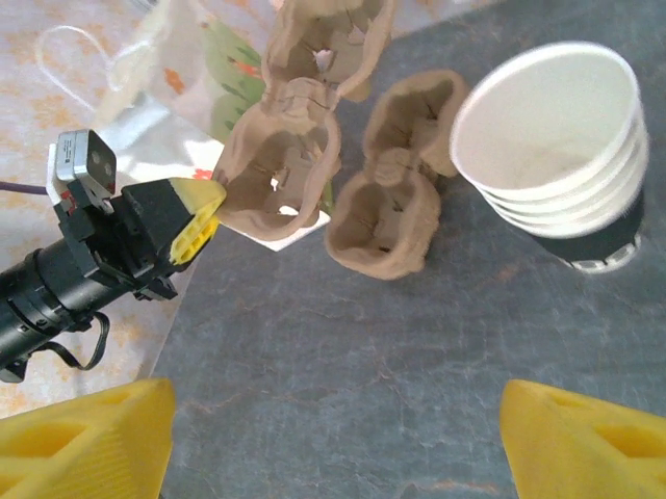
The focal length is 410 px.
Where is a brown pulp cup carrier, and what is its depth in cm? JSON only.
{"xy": [385, 220], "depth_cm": 42.7}
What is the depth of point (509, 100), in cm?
23.4
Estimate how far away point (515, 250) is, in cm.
35.4
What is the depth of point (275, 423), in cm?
45.5
